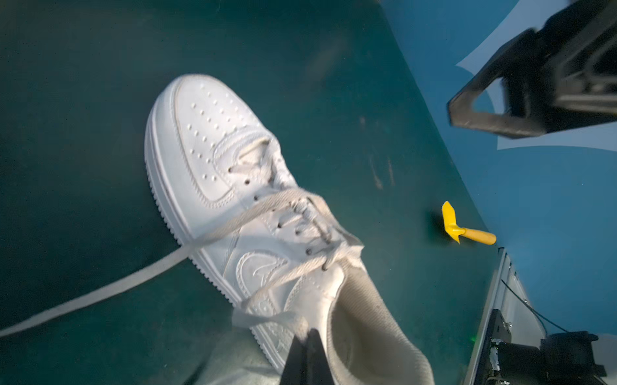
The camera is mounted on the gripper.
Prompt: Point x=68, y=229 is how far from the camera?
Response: Roughly 14.4 centimetres

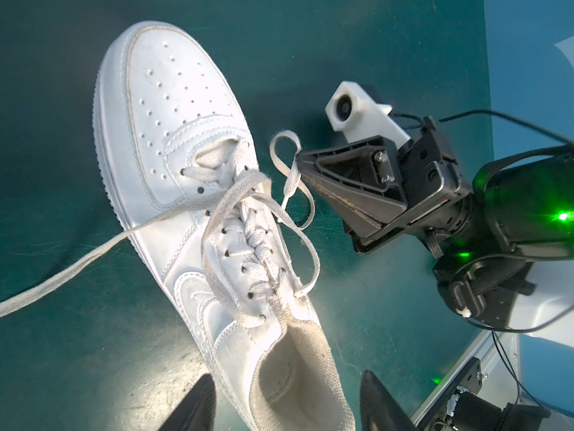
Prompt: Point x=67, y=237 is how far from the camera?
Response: Roughly 16.8 centimetres

